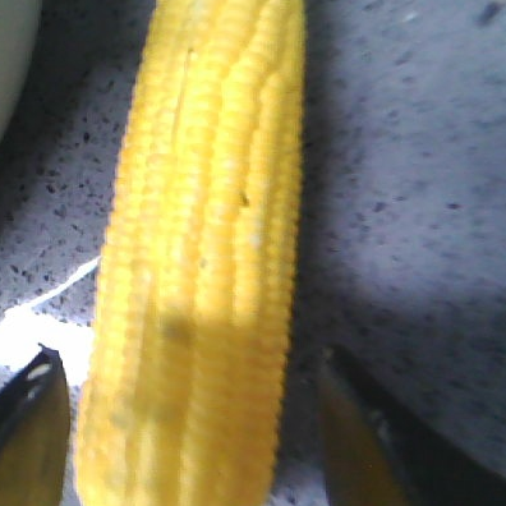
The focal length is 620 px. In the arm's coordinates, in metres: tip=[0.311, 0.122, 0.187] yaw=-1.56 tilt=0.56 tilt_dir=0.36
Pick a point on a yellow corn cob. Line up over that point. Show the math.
Yellow corn cob: at (180, 406)
Spot straight below the gripper: (212, 383)
Gap right in the picture ~ -0.007 m
Gap up in the picture ~ -0.004 m
Picture right, in the arm's axes = (cos(yaw), sin(yaw)) = (cos(-1.56), sin(-1.56)) = (0.011, -1.000)
Picture up, in the arm's axes = (-sin(yaw), cos(yaw)) = (1.000, 0.011)
Move = gap right * picture right + gap up * picture up = -0.007 * (0.011, -1.000) + (-0.004) * (1.000, 0.011) = (-0.004, 0.007) m
Target = tip + move = (0.311, 0.122) + (-0.004, 0.007) = (0.307, 0.129) m
Length of the move = sqrt((-0.004)**2 + 0.007**2) = 0.008 m
Already lined up (within 0.02 m)? 0.008 < 0.02, so yes
